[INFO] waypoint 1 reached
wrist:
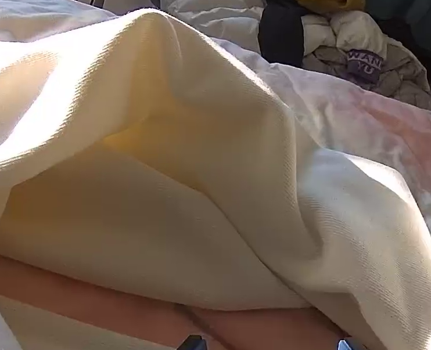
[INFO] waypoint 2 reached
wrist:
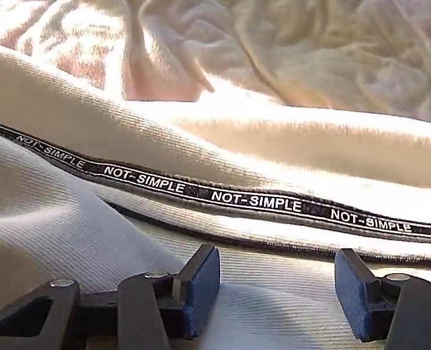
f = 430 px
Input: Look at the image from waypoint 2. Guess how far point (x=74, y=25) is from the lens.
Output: 0.323 m.
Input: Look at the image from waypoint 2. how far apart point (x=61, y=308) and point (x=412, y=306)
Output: 0.076 m.
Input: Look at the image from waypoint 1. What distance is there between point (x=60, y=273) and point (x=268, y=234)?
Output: 0.111 m.
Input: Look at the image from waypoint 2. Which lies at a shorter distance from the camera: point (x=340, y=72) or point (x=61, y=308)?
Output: Point (x=61, y=308).
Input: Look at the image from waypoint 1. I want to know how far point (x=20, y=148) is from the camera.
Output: 0.159 m.
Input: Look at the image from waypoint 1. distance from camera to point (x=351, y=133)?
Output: 0.462 m.
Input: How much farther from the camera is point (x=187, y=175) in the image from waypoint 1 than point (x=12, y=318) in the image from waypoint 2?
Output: 0.153 m.
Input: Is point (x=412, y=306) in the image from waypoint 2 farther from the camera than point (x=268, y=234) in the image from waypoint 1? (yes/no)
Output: No.
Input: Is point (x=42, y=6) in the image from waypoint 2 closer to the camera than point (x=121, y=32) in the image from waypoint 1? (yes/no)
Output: No.
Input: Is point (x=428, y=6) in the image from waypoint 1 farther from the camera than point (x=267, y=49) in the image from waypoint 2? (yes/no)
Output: Yes.
